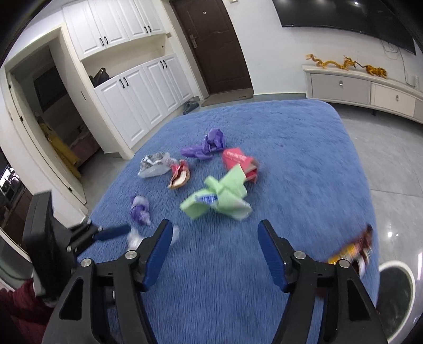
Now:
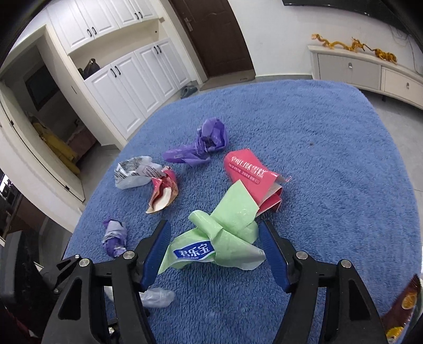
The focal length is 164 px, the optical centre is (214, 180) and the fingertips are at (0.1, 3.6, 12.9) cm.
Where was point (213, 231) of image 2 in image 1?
[219, 187]
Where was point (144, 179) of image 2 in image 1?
[163, 169]
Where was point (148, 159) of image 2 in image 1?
[168, 154]
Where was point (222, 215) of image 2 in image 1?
[224, 181]
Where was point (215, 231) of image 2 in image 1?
[219, 188]
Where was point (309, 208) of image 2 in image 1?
[276, 182]
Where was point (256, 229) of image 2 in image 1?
[244, 190]
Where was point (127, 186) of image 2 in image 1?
[147, 175]
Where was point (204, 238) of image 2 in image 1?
[212, 192]
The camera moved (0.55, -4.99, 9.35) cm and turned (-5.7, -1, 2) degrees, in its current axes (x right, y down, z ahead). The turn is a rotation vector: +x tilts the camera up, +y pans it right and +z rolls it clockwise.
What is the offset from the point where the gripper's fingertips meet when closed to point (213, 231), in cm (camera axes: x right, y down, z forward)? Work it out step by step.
In image 1: (219, 187)
Lens distortion: small
Without the rotation = (219, 187) rotated by (5.7, 1, -2) degrees = (222, 170)
Parallax in y = 170 - 231 = -61 px
Pixels from centre = 170 - 180 = -10 px
Depth = (focal length * move down - pixels from centre * move ahead) / parallax = (164 * (-4.99) - (-10) * 9.35) / (-61) = (-818.36 - (-93.5)) / (-61) = -724.86 / (-61) = 11.9 cm
Right of the camera = (x - centre x) * depth / focal length = (213 - 214) * 11.9 / 164 = -0.1 cm
Down from the camera = (y - centre y) * depth / focal length = (231 - 180) * 11.9 / 164 = 3.7 cm
Offset = (right, down, depth) - fingertips = (-0.1, 3.7, 11.9) - (0.1, 3.6, 12.9) = (-0.2, 0.1, -1.0) cm
Between the fingers? yes
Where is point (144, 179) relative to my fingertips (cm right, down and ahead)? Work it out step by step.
In image 1: (163, 169)
Lens distortion: small
Without the rotation = (163, 169) rotated by (5.7, 1, -2) degrees = (165, 154)
Parallax in y = 154 - 179 = -25 px
Pixels from centre = 154 - 180 = -26 px
Depth = (focal length * move down - pixels from centre * move ahead) / parallax = (164 * (-4.99) - (-26) * 9.35) / (-25) = (-818.36 - (-243.1)) / (-25) = -575.26 / (-25) = 23.0 cm
Right of the camera ~ -10.6 cm
Down from the camera ~ -0.2 cm
Offset = (right, down, depth) - fingertips = (-10.6, -0.2, 23.0) - (0.1, 3.6, 12.9) = (-10.7, -3.8, 10.1) cm
Between the fingers? no
